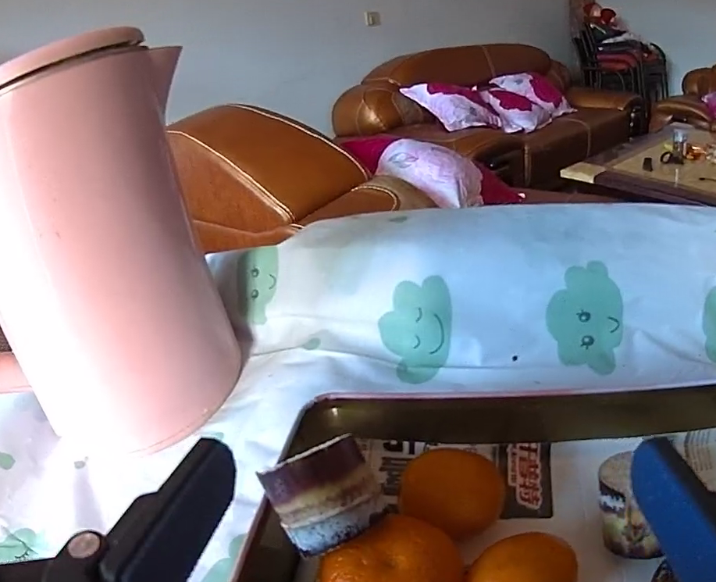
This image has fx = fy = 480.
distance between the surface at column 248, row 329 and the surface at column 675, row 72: 4.416 meters
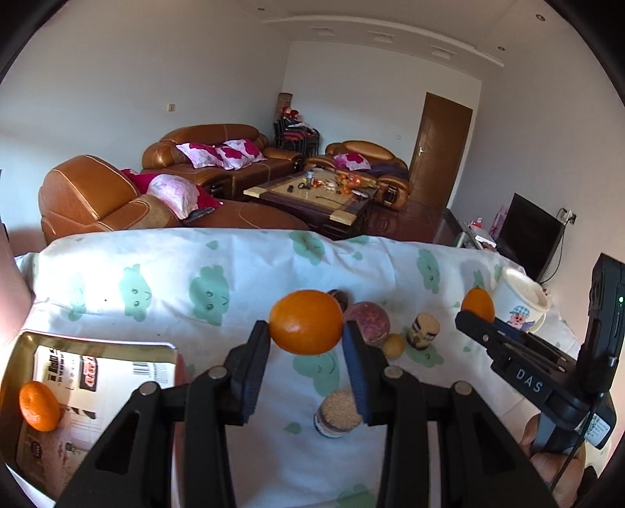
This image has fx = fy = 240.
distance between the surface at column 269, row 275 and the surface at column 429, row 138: 4.387 meters
